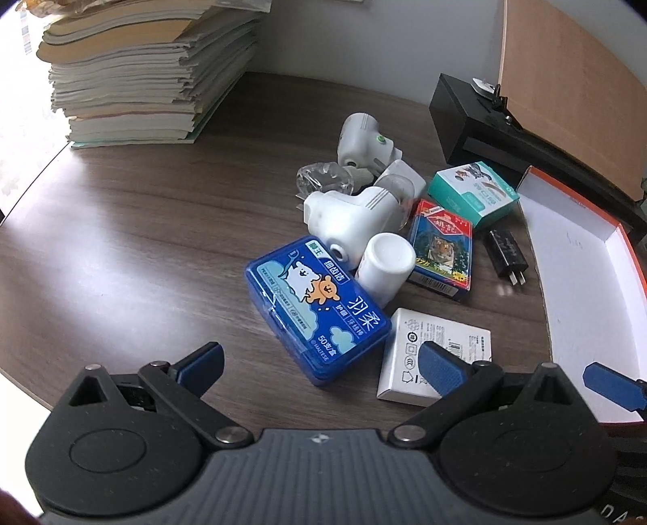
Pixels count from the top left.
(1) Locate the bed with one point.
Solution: I don't see the bed anywhere in the frame.
